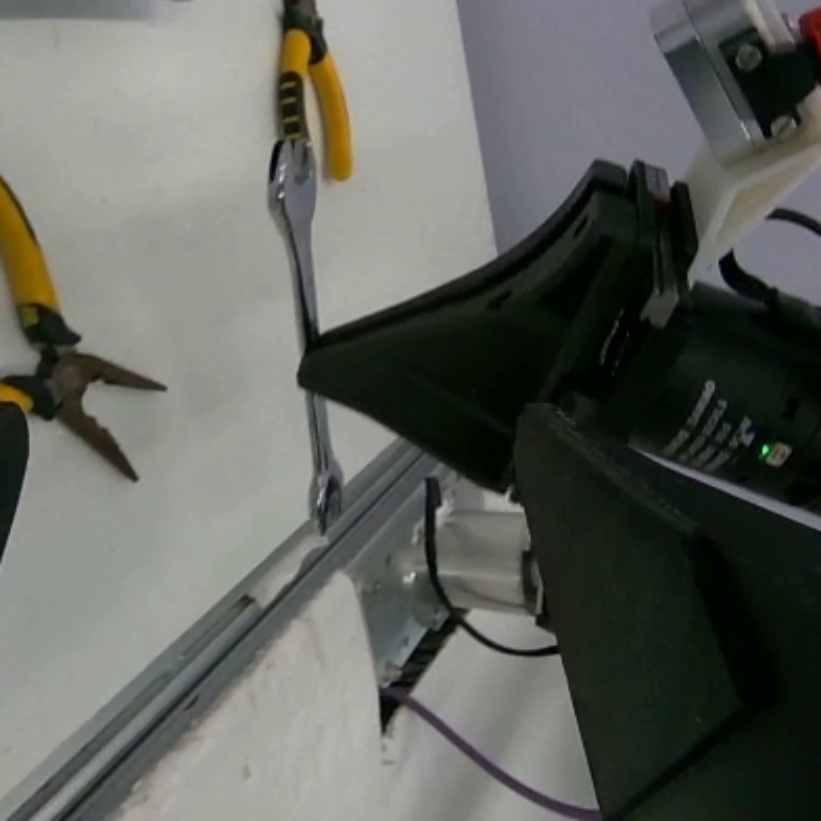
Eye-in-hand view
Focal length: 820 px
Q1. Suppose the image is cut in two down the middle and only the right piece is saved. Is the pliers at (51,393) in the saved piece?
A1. no

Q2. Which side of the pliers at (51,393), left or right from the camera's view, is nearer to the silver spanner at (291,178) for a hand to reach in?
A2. right

